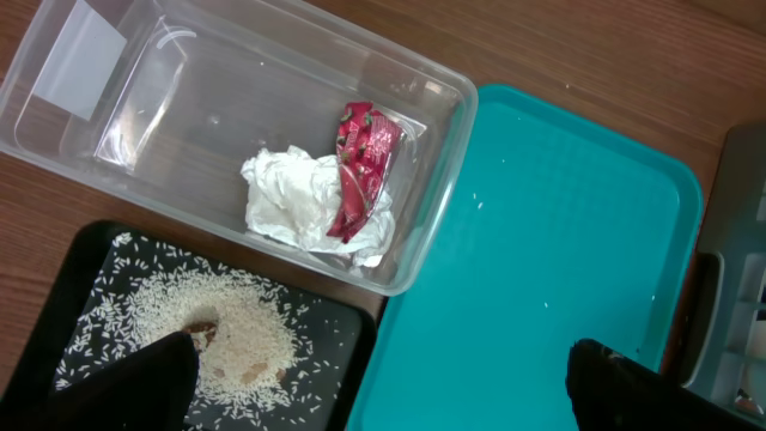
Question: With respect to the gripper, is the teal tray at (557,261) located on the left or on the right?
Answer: right

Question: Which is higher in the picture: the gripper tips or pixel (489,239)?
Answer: pixel (489,239)

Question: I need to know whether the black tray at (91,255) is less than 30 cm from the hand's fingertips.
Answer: nope

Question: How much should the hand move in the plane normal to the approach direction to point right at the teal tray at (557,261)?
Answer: 18.7 cm to the right; 15.6 cm down

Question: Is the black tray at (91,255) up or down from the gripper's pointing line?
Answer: down

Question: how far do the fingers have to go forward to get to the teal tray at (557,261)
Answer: 28.5 cm

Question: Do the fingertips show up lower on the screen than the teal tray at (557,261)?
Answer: yep

